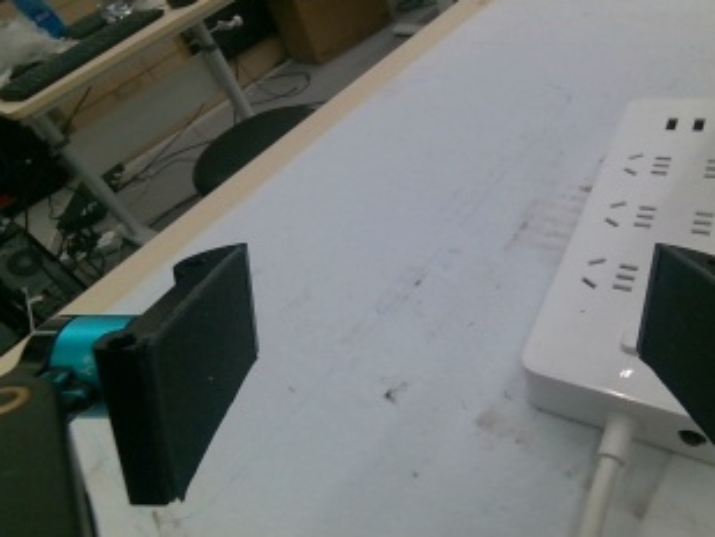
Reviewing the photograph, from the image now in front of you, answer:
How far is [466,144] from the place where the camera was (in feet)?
1.283

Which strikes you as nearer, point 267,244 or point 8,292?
point 267,244

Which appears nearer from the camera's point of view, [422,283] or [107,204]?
[422,283]

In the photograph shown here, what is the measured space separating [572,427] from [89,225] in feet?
6.876

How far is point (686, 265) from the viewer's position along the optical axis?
0.284 ft

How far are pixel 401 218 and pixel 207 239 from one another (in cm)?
16.7

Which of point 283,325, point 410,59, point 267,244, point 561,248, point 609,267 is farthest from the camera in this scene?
point 410,59

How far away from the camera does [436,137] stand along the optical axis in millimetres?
413

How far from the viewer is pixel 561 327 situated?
21.0 centimetres

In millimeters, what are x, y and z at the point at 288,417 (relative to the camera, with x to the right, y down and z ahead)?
(-35, 78, 266)

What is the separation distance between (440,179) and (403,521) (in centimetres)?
23.9

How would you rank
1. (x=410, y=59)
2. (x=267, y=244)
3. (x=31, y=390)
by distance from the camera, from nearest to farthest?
(x=31, y=390) → (x=267, y=244) → (x=410, y=59)

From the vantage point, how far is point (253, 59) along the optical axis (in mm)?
2648

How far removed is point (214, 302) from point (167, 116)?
1.920m

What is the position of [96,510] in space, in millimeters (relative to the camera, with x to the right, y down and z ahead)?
(-131, 122, 266)

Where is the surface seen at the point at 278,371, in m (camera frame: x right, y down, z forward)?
(-0.044, 0.059, 0.291)

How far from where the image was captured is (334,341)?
0.292 metres

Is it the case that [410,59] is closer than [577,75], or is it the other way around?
[577,75]

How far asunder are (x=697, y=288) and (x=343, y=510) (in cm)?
18.3

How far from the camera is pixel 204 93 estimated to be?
74.24 inches

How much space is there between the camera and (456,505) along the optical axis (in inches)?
8.04

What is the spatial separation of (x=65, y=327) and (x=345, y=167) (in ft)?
1.175

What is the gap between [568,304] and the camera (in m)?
0.217
